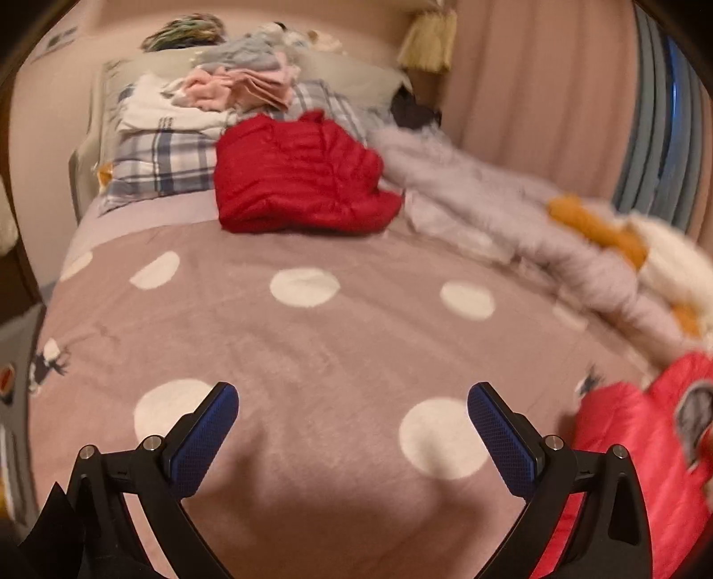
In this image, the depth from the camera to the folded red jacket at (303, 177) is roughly 14.0 inches.
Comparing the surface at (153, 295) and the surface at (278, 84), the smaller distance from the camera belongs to the surface at (153, 295).
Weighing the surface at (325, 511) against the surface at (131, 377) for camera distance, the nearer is the surface at (325, 511).
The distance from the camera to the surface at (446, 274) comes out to 13.0 inches.
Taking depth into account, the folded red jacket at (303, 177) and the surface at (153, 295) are 9.9 inches apart.
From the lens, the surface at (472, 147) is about 43.7 inches away.
